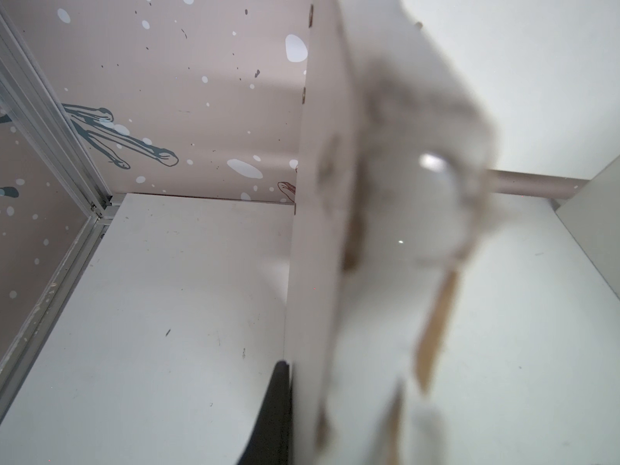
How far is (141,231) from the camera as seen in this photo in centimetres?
43.3

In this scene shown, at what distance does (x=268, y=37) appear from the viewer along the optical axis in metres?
0.335

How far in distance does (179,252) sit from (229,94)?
240mm

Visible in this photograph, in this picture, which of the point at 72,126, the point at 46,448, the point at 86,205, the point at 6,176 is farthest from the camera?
the point at 86,205

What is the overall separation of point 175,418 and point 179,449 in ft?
0.091

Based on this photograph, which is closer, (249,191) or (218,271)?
(218,271)

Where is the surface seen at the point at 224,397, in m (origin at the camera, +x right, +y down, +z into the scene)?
(-0.101, 0.182, 0.314)

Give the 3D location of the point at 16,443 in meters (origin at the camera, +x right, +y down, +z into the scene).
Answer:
(-0.298, 0.201, 0.273)

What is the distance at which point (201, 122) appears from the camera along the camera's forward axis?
41.1cm

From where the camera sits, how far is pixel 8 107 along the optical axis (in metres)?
0.338

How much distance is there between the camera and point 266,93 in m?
0.387

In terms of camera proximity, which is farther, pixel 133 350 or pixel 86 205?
pixel 86 205

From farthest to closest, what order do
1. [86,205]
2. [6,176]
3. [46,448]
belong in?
[86,205], [6,176], [46,448]

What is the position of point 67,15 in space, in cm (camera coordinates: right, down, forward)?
(-28.8, -24.1, 30.8)

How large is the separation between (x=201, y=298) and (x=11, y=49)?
1.201 feet

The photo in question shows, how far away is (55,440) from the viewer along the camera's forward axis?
27.8cm

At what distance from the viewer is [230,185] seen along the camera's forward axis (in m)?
0.502

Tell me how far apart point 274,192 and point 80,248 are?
33.9cm

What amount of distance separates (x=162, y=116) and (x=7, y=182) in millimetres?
209

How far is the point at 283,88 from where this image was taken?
1.254 ft

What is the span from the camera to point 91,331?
340 mm

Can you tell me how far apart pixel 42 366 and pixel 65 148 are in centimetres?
29.2

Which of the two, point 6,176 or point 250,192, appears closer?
point 6,176
